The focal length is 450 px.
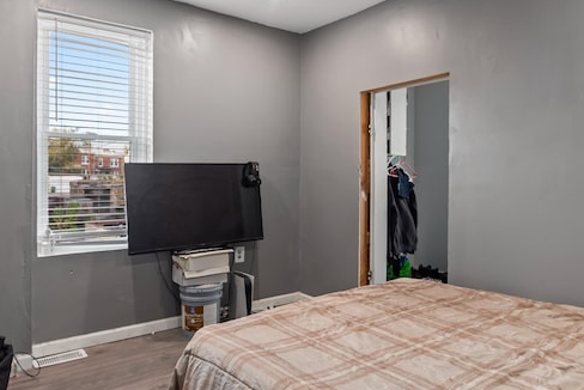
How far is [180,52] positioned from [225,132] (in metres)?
0.73

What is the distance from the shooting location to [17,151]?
286 centimetres

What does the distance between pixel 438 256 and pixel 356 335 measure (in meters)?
3.48

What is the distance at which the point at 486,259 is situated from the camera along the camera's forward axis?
285cm

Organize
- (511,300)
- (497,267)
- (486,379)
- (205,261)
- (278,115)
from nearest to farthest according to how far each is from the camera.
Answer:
1. (486,379)
2. (511,300)
3. (497,267)
4. (205,261)
5. (278,115)

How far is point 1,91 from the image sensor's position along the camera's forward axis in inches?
111

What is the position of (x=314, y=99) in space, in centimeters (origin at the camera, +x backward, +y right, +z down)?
(-422, 21, -90)

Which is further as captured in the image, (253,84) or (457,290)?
(253,84)

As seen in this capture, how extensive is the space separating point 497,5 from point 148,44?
2527 mm

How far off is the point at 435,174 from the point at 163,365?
350cm

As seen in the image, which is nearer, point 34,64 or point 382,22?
point 34,64

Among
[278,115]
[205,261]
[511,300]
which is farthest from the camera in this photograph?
[278,115]

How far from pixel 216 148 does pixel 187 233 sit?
803 millimetres

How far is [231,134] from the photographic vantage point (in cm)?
393

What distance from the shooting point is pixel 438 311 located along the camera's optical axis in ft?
7.21

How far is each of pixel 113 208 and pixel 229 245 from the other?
1.01 meters

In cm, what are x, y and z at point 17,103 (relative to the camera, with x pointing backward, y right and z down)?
(-286, -171, -57)

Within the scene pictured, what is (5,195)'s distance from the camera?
2.83 metres

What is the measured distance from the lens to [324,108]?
161 inches

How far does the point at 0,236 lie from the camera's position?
9.25ft

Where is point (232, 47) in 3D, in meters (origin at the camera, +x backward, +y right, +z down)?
(-3.93, -0.51, -1.29)

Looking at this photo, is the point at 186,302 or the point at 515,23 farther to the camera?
the point at 186,302

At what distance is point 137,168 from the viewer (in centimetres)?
328
